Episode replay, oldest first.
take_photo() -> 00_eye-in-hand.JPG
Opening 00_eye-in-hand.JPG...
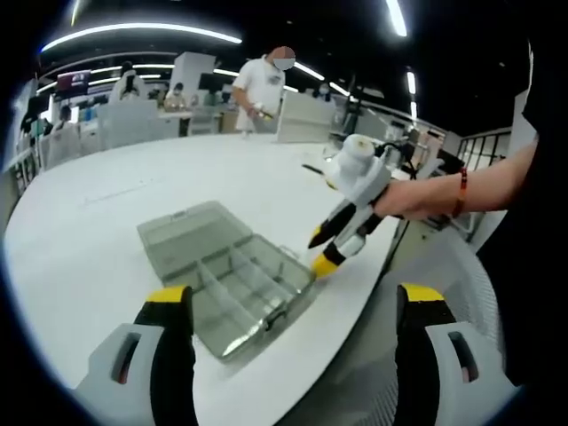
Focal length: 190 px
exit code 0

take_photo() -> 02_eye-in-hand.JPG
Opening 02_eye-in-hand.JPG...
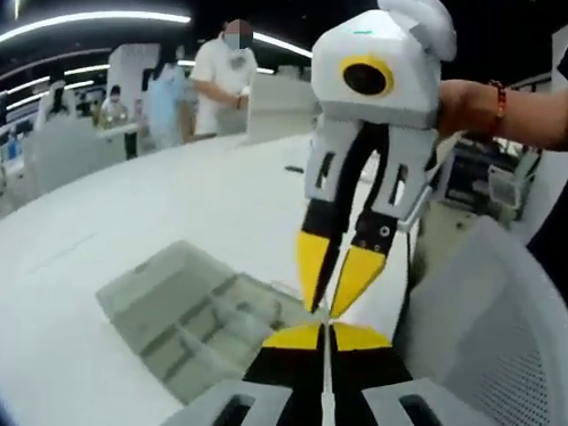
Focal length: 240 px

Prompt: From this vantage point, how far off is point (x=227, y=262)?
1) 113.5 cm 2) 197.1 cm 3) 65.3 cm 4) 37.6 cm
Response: 4

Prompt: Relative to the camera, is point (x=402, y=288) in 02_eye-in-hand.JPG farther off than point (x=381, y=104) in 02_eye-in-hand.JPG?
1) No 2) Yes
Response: 2

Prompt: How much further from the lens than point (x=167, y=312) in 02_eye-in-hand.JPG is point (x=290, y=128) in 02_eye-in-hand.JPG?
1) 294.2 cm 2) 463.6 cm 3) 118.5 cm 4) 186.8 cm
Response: 3

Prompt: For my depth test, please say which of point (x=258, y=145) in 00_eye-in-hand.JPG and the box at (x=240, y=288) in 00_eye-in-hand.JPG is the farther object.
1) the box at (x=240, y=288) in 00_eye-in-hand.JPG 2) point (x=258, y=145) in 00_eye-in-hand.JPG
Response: 2

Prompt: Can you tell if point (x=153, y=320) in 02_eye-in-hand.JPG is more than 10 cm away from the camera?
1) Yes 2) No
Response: 1

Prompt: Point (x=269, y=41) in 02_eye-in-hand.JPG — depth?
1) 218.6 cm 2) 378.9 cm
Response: 2

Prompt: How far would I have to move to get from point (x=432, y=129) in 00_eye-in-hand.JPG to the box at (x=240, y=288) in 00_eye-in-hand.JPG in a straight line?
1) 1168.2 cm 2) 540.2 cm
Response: 2

